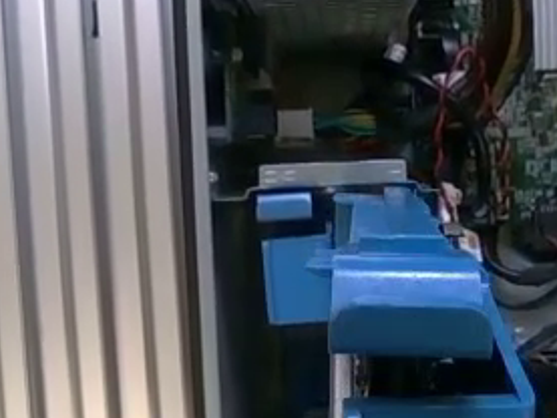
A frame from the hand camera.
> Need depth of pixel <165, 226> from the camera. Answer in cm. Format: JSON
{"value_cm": 39.1}
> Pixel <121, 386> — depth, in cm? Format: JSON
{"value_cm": 39.4}
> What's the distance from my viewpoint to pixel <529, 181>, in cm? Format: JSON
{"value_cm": 36.9}
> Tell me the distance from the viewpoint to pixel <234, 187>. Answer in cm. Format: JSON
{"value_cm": 25.0}
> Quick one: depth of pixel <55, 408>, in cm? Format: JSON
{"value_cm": 39.6}
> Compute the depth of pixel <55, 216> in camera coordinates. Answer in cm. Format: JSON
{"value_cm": 39.4}
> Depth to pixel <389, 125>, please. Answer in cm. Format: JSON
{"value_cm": 31.9}
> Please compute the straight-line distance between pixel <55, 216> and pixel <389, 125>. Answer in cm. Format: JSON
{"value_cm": 17.4}
